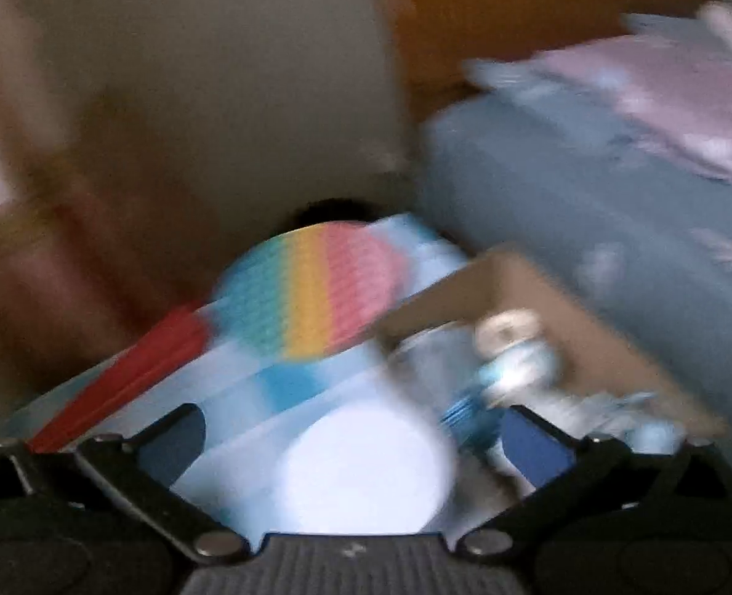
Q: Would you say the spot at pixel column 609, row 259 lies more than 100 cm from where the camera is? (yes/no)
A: no
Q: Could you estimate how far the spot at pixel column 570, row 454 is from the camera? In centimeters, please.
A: 9.0 cm
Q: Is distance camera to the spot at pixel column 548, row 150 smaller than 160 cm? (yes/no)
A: yes
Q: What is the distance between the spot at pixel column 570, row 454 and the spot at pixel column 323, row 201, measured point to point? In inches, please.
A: 46.5 in
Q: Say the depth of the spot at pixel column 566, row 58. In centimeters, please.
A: 79.2 cm
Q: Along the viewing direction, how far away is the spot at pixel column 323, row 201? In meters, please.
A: 1.223 m
